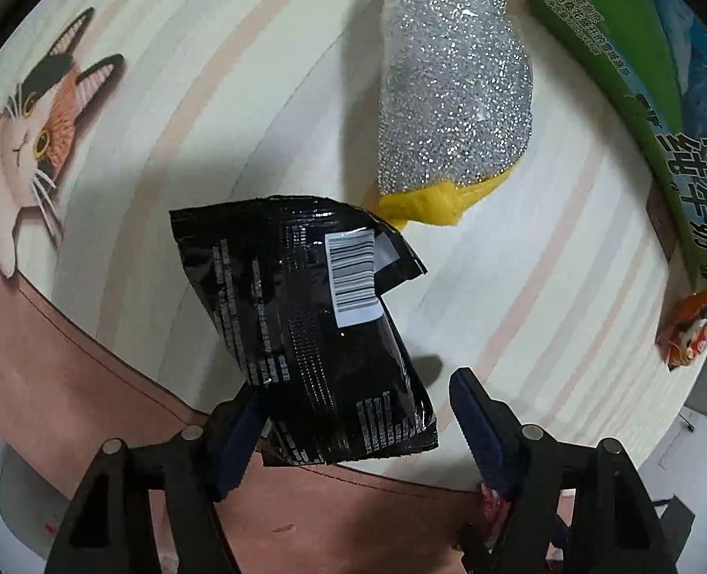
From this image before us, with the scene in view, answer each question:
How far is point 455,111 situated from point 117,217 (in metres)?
0.120

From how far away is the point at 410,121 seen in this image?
2.73 inches

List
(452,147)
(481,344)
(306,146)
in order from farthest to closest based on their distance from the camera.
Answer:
(481,344) > (306,146) > (452,147)

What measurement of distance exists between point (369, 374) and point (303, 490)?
94 millimetres

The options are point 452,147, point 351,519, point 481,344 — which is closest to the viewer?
point 452,147

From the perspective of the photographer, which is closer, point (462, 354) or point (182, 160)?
point (182, 160)

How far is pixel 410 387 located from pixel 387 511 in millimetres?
111

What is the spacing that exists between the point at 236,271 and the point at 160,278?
4.4 centimetres

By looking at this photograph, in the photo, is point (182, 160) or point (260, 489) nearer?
point (182, 160)

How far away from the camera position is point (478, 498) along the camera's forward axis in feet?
0.498

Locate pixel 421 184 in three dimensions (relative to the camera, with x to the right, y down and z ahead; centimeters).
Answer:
(1.7, -2.6, 7.3)

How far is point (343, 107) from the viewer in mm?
88

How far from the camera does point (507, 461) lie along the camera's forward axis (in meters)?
0.061

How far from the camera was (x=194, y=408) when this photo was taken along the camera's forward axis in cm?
11.0

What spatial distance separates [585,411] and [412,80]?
0.690ft

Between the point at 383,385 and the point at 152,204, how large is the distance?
4.02 inches

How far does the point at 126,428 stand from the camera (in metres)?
0.107

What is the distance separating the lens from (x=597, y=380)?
0.138m

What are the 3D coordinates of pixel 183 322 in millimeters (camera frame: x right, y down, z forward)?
(-63, 13, 99)

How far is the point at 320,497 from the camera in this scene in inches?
5.17

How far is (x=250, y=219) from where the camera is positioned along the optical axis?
0.072 meters

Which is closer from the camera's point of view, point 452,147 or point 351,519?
point 452,147

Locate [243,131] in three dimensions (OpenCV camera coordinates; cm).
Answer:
(-3.7, -5.2, 8.7)
